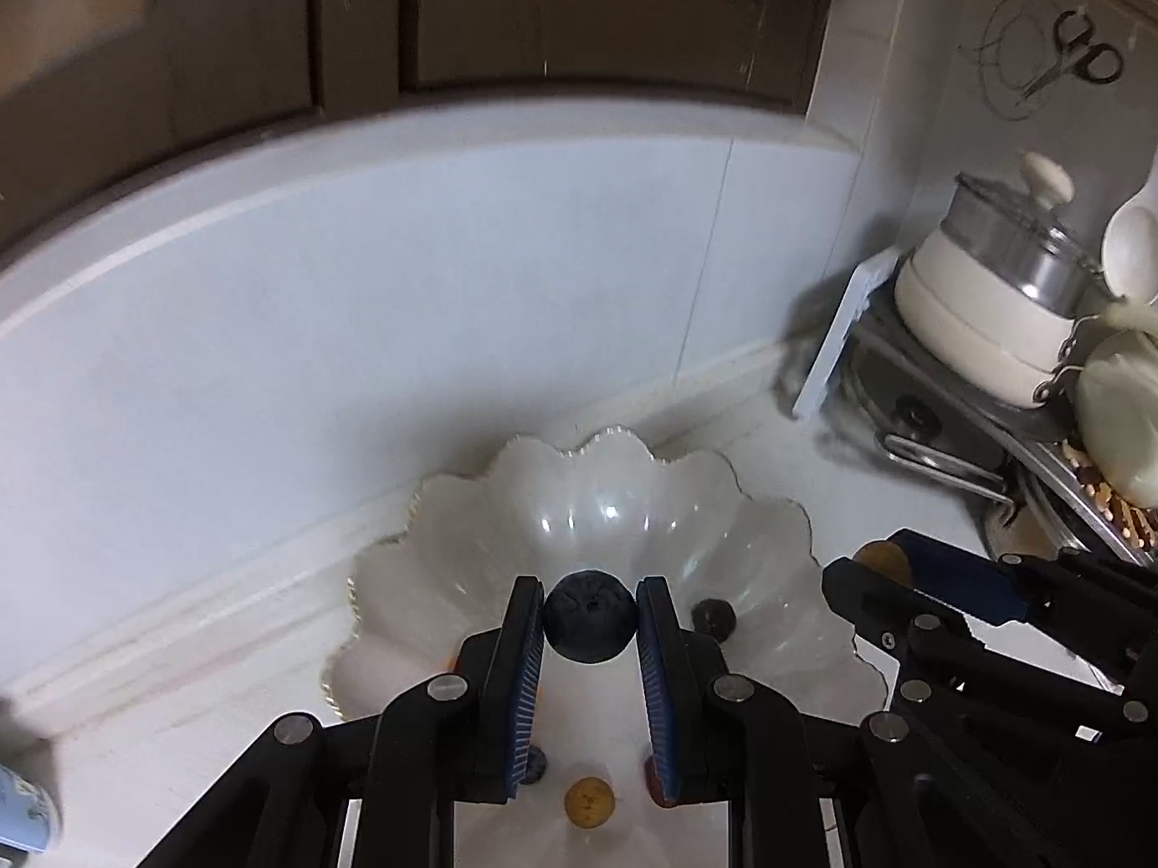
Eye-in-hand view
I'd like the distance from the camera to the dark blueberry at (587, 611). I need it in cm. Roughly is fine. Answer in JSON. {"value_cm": 11}
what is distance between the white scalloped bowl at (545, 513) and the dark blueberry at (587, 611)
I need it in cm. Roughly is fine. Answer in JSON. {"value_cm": 21}
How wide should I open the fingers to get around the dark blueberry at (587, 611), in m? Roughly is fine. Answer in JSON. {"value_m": 0.02}
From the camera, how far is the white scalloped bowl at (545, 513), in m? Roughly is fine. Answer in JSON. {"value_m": 0.32}
